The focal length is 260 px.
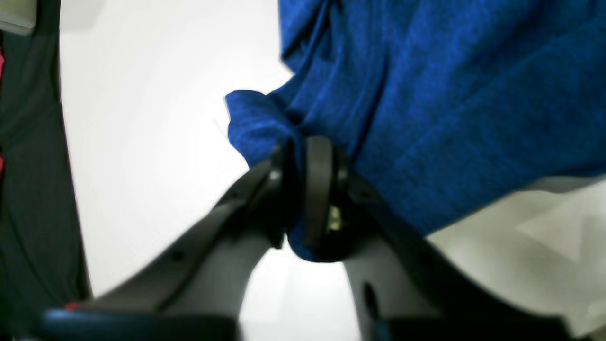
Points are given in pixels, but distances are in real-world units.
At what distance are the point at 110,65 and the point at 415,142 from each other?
28.8 centimetres

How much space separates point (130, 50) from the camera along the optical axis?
237 millimetres

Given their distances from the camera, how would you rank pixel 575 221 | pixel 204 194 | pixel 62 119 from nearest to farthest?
1. pixel 575 221
2. pixel 204 194
3. pixel 62 119

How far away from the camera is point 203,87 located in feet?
0.670

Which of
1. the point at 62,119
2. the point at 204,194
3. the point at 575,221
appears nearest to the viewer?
the point at 575,221

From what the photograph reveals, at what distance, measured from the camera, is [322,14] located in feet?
0.474

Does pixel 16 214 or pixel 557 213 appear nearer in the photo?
pixel 557 213

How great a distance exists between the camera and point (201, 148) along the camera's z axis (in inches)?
8.11

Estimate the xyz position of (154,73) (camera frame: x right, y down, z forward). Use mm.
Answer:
(-135, -88, 225)

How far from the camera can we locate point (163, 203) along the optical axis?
0.223m

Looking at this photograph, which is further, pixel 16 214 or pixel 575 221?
pixel 16 214

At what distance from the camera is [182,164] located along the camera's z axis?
0.702ft

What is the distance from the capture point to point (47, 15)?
289 millimetres

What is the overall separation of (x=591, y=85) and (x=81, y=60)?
39.9cm

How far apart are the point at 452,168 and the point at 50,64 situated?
0.418m

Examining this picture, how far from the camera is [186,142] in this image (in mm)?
212

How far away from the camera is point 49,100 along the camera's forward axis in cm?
28.9

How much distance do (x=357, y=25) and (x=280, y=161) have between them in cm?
9.6

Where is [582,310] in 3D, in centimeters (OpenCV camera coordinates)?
(13.0, 6.5, 11.9)

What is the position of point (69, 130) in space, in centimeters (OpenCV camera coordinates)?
(-25.9, -4.6, 27.6)

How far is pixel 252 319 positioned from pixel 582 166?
0.210 meters

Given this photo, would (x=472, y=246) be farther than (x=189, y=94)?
No

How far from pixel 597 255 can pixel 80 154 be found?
40.9cm
